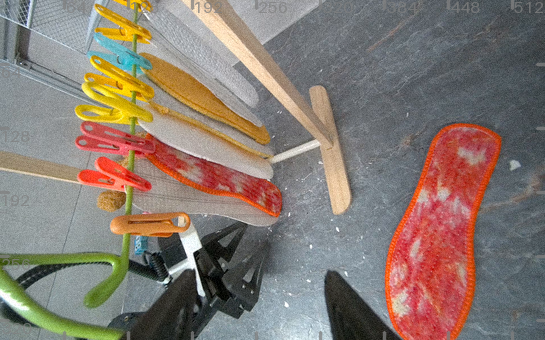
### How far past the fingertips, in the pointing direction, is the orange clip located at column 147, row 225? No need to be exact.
Roughly 2 in.

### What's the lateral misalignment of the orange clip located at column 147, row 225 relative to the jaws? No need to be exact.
Looks like 4 in to the left.

